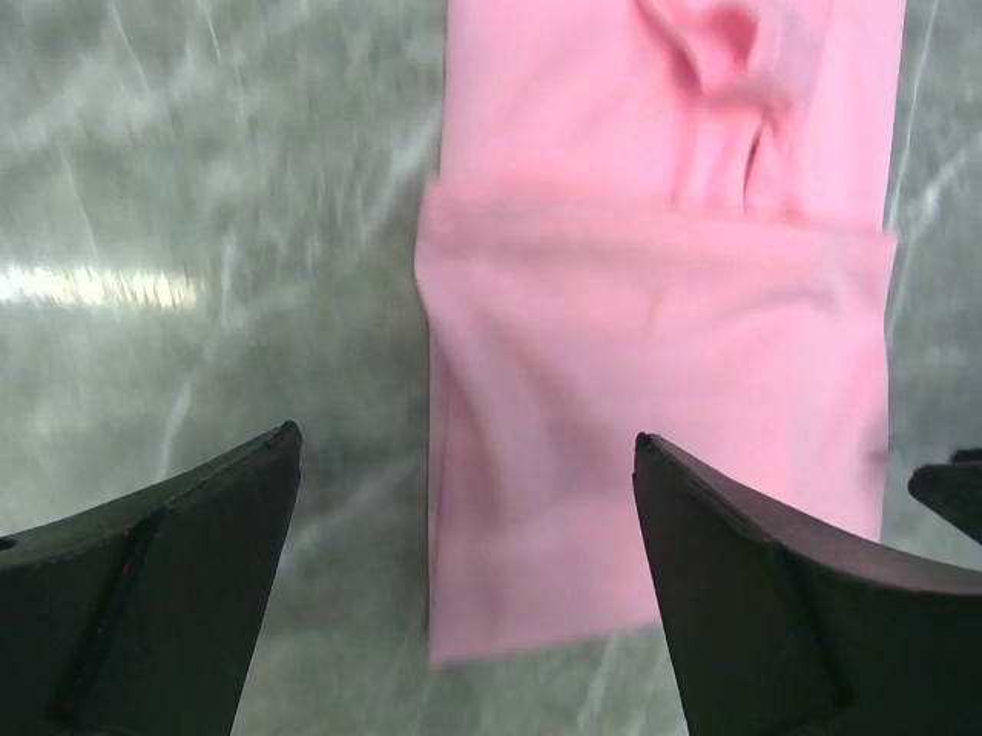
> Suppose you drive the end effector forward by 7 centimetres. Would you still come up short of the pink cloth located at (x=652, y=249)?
yes
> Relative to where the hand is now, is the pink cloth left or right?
My answer: right.
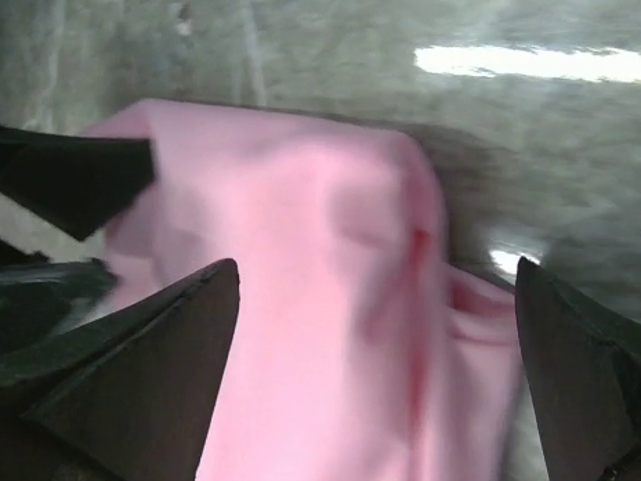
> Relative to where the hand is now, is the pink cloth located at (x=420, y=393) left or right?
My answer: right.
